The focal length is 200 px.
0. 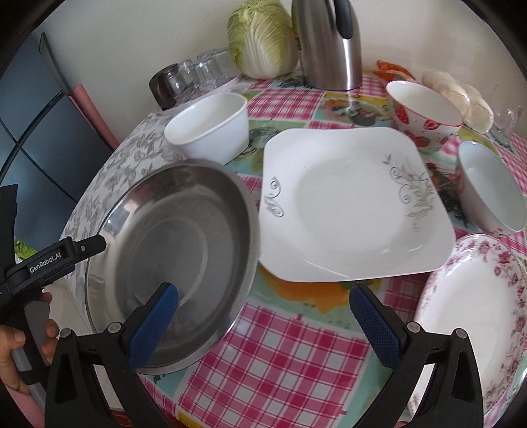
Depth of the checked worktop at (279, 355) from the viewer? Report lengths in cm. 12.9 centimeters
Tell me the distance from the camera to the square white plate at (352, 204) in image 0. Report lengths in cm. 17.2 centimeters
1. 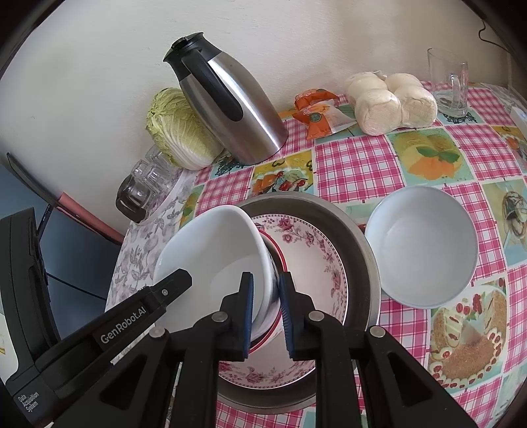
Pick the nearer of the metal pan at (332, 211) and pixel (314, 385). Pixel (314, 385)
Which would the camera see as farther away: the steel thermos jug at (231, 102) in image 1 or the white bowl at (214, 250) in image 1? The steel thermos jug
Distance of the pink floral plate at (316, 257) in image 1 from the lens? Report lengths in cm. 18.7 centimeters
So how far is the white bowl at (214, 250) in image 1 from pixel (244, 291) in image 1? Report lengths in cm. 8.4 centimeters
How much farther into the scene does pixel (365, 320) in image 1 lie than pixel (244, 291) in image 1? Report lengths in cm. 2.6 centimeters
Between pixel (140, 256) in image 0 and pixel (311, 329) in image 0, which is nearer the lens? Pixel (311, 329) in image 0
